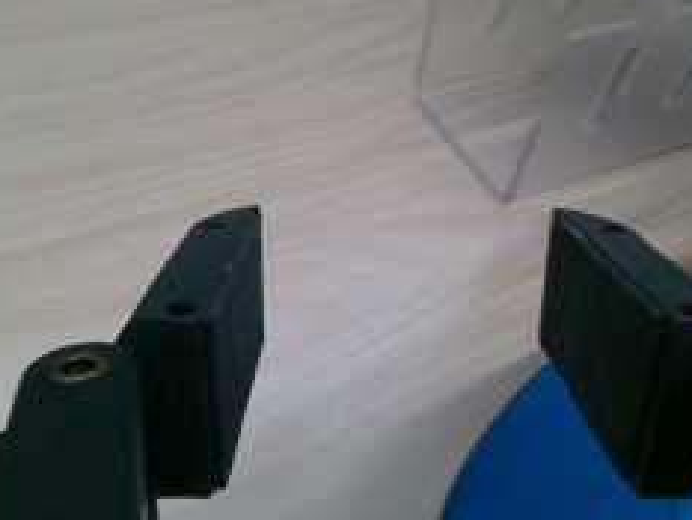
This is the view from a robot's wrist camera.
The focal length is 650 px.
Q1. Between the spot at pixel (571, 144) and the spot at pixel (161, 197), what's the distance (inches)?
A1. 5.4 in

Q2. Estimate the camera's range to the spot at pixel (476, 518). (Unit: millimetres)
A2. 128 mm

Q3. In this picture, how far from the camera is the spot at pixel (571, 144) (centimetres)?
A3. 21.5 cm

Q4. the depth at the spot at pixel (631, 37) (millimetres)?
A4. 184 mm

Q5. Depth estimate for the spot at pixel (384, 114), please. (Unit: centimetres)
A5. 25.4 cm

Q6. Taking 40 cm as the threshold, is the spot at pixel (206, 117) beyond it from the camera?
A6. nope

